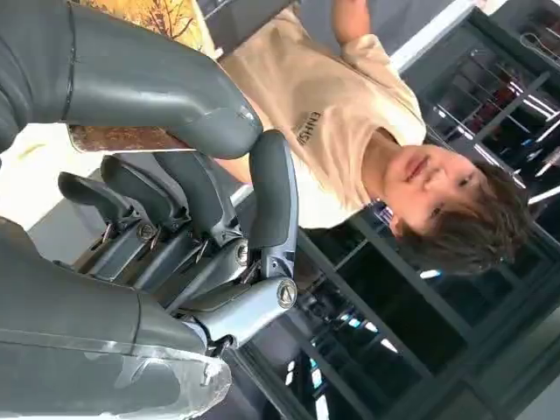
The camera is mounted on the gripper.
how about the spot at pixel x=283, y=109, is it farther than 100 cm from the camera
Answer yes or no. no
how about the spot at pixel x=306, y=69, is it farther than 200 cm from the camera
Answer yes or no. no
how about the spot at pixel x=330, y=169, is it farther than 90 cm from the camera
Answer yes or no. no
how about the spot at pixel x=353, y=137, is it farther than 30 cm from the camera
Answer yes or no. yes
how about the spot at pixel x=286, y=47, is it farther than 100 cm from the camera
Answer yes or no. no
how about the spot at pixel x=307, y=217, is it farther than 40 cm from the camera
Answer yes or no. yes
